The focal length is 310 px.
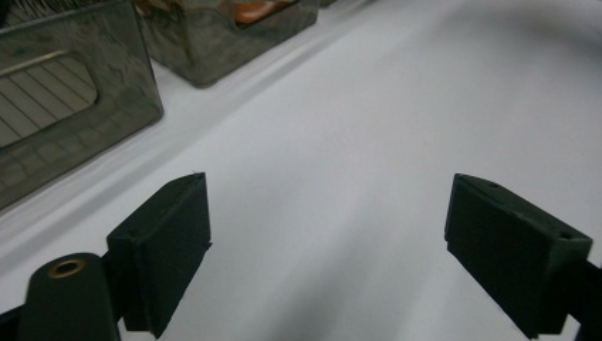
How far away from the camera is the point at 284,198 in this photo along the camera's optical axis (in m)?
0.176

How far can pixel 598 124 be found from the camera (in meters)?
0.248

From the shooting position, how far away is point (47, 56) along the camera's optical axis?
13.2cm

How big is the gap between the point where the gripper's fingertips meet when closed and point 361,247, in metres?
0.062

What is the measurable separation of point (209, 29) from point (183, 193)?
155 mm

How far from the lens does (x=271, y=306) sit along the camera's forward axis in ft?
0.458

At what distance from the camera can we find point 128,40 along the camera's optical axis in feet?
0.513

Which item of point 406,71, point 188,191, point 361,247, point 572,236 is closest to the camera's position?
point 572,236

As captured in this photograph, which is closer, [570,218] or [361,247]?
[361,247]

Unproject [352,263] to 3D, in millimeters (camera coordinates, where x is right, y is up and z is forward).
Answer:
(26, -47, 156)

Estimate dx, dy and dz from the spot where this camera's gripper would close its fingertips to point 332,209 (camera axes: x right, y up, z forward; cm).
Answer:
(0.8, -1.4, 6.1)

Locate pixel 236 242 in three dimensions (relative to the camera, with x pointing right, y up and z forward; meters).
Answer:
(-0.033, -0.036, 0.157)

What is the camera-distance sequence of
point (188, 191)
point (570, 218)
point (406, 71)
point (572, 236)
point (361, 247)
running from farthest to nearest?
point (406, 71)
point (570, 218)
point (361, 247)
point (188, 191)
point (572, 236)

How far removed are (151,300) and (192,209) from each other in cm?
2.6

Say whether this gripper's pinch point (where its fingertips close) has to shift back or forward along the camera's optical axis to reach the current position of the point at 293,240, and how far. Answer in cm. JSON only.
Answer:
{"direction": "forward", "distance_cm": 4.7}

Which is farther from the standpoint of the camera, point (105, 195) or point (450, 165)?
point (450, 165)

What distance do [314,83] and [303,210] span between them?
11.8 cm

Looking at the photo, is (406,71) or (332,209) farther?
(406,71)

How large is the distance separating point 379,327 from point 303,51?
222mm

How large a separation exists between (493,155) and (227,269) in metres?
0.191

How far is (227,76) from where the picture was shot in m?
0.238

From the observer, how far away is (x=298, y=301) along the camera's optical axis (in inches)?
5.58

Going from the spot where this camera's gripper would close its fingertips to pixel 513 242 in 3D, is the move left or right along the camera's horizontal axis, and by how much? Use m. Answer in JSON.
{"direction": "right", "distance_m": 0.039}

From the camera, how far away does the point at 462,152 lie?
212 millimetres

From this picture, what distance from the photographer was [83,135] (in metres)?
0.164

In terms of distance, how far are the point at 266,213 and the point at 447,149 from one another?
0.134m

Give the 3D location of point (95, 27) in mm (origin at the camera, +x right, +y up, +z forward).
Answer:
(-95, 66, 141)
